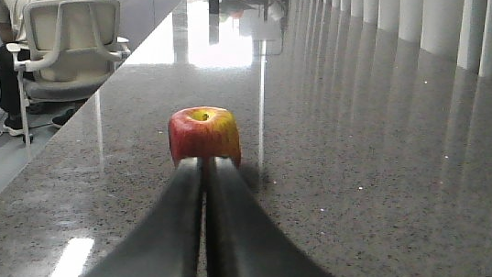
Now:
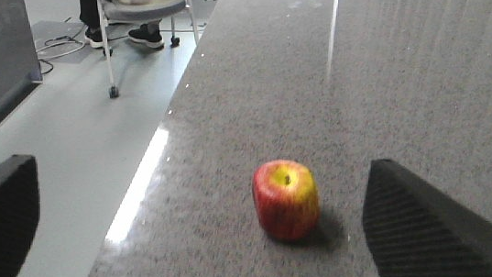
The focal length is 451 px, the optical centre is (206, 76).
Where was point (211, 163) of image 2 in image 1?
[126, 141]
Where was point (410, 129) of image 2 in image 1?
[331, 111]
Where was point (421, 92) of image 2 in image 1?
[339, 89]
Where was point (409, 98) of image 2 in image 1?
[327, 93]
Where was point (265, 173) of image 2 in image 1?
[181, 114]
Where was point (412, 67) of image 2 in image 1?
[329, 76]
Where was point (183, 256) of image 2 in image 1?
[88, 208]
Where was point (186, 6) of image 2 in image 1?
hidden
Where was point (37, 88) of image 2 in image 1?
out of view
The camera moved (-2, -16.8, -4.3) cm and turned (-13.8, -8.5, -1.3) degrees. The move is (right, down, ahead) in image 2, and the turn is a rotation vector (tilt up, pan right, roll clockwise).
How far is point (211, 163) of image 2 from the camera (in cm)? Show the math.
In image 1: (126, 141)
Lens distortion: small
Without the rotation = (126, 141) rotated by (13.8, 8.5, 1.3) degrees = (194, 30)
Shift in y = 30 - 163 = -133 px
Pixels from centre = 30 - 76 = -46 px
Depth = (focal length × move down - pixels from centre × move ahead) / shift = (451 × (-16.8) - (-46) × (-4.3)) / (-133) = (-7576.8 - 197.8) / (-133) = -7774.6 / (-133) = 58.5 cm
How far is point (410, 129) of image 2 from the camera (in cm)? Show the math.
In image 1: (331, 111)
Lens distortion: small
Without the rotation = (331, 111) rotated by (13.8, 8.5, 1.3) degrees = (409, 4)
Shift in y = 4 - 129 = -125 px
Pixels from centre = 4 - 76 = -72 px
Depth = (focal length × move down - pixels from centre × move ahead) / shift = (451 × (-16.8) - (-72) × (-4.3)) / (-125) = (-7576.8 - 309.6) / (-125) = -7886.4 / (-125) = 63.1 cm
